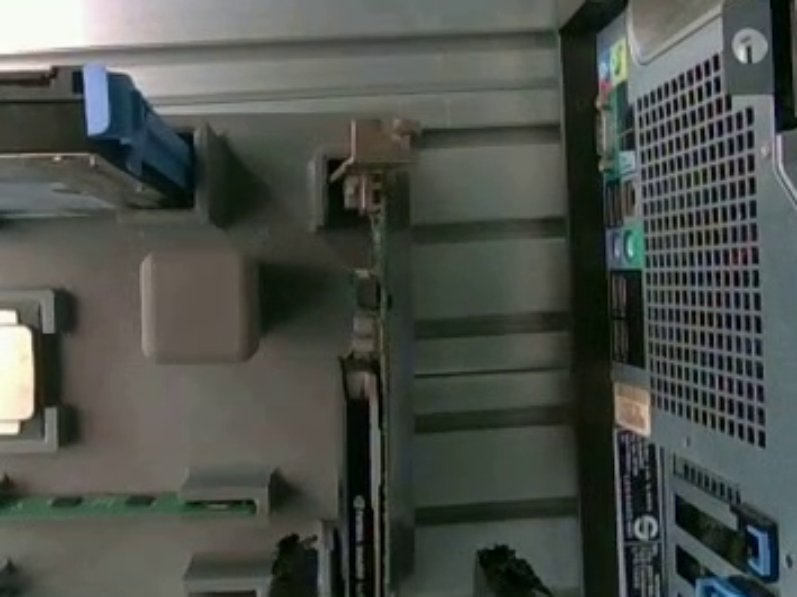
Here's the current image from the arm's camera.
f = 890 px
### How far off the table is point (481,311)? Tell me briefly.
Its height is 0.0 centimeters.

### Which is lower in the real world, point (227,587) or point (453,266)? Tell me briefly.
It's point (453,266).

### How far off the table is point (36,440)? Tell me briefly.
Its height is 2.1 centimeters.

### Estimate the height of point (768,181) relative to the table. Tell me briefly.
Its height is 14.9 centimeters.

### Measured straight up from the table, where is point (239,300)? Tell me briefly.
It's 14.7 centimeters up.

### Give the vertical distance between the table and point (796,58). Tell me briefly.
Its height is 15.2 centimeters.

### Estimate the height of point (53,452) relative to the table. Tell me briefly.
Its height is 2.0 centimeters.

